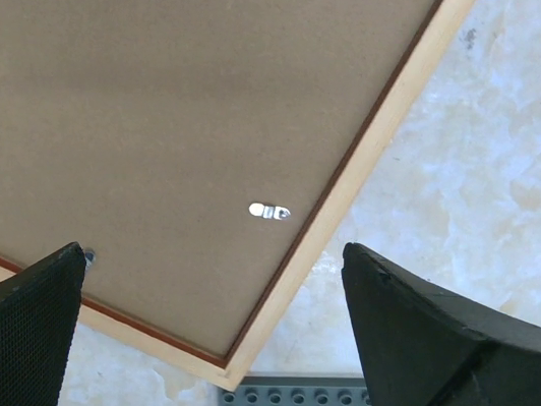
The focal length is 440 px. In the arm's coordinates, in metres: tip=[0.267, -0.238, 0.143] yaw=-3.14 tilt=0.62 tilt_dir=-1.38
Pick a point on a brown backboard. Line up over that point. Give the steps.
Brown backboard: at (85, 99)
Spot straight below the gripper: (241, 180)
Gap right in the image ≈ -0.091 m
Gap up in the image ≈ 0.047 m
Image right, in the arm's axes = (cos(yaw), sin(yaw)) = (cos(-3.14), sin(-3.14)) = (-1.000, -0.002)
Image up, in the arm's axes = (-sin(yaw), cos(yaw)) = (0.002, -1.000)
Move = gap right × image right + gap up × image up = -0.091 × (-1.000, -0.002) + 0.047 × (0.002, -1.000) = (0.091, -0.047) m
Target = tip + move = (0.267, -0.238) + (0.091, -0.047) = (0.358, -0.285) m
Distance to move = √(0.091² + (-0.047)²) = 0.102 m
Lined up before moving (within 0.02 m)? 0.102 ≥ 0.02, so no
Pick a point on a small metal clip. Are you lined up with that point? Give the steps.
Small metal clip: at (262, 211)
Spot straight below the gripper: (241, 180)
Gap right in the image ≈ 0.014 m
Gap up in the image ≈ -0.018 m
Image right, in the arm's axes = (cos(yaw), sin(yaw)) = (cos(-3.14), sin(-3.14)) = (-1.000, -0.002)
Image up, in the arm's axes = (-sin(yaw), cos(yaw)) = (0.002, -1.000)
Move = gap right × image right + gap up × image up = 0.014 × (-1.000, -0.002) + (-0.018) × (0.002, -1.000) = (-0.014, 0.018) m
Target = tip + move = (0.267, -0.238) + (-0.014, 0.018) = (0.253, -0.220) m
Distance to move = √((-0.014)² + 0.018²) = 0.023 m
Lined up (within 0.02 m)? 0.023 ≥ 0.02, so no
